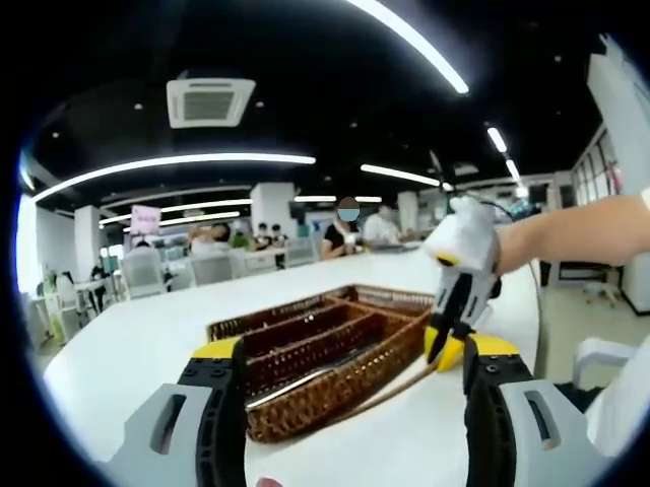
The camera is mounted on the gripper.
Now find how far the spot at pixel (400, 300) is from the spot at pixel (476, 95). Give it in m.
~3.22 metres
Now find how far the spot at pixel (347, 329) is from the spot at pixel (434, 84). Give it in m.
~2.95 metres
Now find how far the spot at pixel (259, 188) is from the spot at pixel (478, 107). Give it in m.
~4.21 metres
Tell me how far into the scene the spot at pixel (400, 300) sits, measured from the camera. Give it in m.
~0.41 metres
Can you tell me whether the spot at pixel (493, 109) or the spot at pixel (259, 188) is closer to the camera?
The spot at pixel (493, 109)
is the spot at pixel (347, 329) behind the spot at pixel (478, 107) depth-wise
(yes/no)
No
